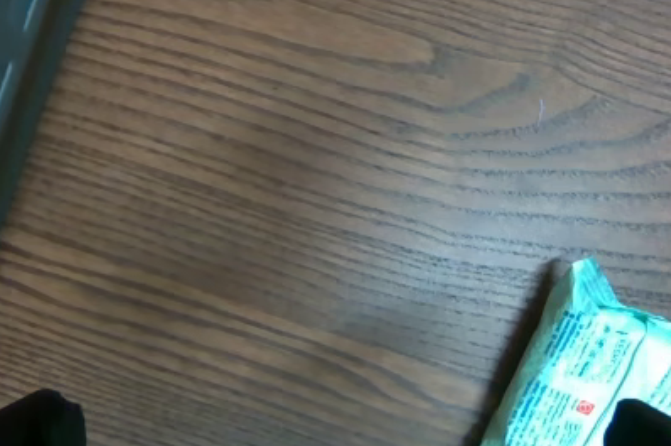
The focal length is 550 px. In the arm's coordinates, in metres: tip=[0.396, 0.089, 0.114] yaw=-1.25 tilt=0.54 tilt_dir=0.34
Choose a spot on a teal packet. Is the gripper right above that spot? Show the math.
Teal packet: pixel (609, 355)
Spot straight below the gripper: (339, 342)
Offset right in the picture: about 0.091 m
Offset up in the picture: about 0.000 m
Picture right, in the arm's axes = (cos(yaw), sin(yaw)) = (cos(-1.25), sin(-1.25)) = (0.315, -0.949)
Picture up, in the arm's axes = (-sin(yaw), cos(yaw)) = (0.949, 0.315)
Move = offset right * picture right + offset up * picture up = 0.091 * (0.315, -0.949) + 0.000 * (0.949, 0.315) = (0.029, -0.086) m
New position = tip + move = (0.396, 0.089) + (0.029, -0.086) = (0.425, 0.003) m
Length of the move = sqrt(0.029^2 + (-0.086)^2) = 0.091 m
Lined up (within 0.02 m)? 0.091 >= 0.02, so no
